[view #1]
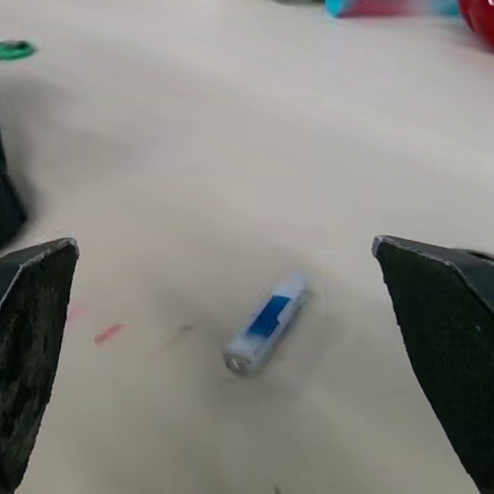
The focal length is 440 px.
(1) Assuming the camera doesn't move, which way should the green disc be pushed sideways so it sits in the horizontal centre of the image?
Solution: right
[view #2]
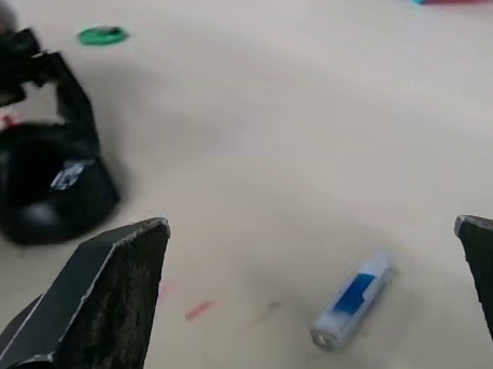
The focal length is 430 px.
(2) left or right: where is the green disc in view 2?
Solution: left
